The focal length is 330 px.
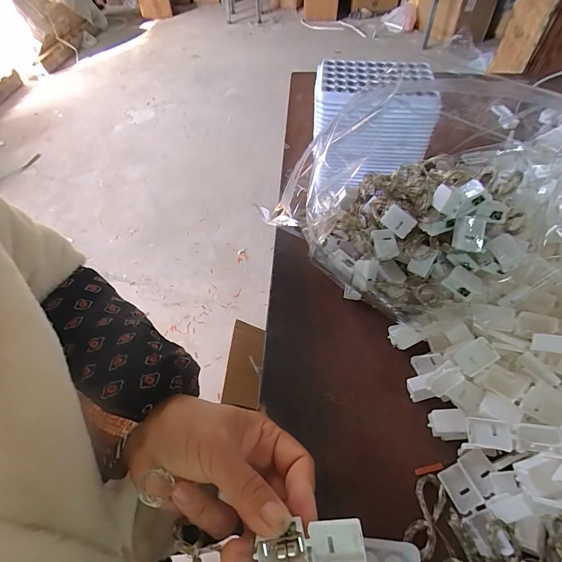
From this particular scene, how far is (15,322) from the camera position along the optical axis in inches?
6.67

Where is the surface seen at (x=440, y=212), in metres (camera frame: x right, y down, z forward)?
(0.123, -0.053, 0.256)

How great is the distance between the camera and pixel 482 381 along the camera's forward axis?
256 mm

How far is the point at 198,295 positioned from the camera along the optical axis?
120.3 cm

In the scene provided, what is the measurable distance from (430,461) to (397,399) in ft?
0.162

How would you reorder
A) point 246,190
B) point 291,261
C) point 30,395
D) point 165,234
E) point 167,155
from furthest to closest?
1. point 167,155
2. point 246,190
3. point 165,234
4. point 291,261
5. point 30,395

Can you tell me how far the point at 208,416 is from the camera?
0.216 metres

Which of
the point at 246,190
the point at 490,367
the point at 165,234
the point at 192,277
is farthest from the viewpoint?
the point at 246,190

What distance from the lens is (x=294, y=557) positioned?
171 millimetres

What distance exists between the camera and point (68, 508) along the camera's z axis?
17.6 cm

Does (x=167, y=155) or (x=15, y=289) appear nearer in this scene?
(x=15, y=289)

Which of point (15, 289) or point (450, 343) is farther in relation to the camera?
point (450, 343)

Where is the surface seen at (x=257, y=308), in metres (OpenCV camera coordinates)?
(-0.083, 0.098, 1.178)

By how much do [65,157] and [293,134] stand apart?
1742 mm

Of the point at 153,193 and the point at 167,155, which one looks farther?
the point at 167,155

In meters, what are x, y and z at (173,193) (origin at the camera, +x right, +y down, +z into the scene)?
(-0.527, -0.428, 1.629)

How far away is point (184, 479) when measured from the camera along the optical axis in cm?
20.0

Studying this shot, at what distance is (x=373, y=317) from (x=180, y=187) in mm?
1523

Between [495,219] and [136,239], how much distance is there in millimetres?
1374

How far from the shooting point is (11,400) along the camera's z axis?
0.163 metres

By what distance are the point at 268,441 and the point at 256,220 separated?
49.75 inches

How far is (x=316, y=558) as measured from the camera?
171mm

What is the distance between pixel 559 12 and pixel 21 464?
1.417 m
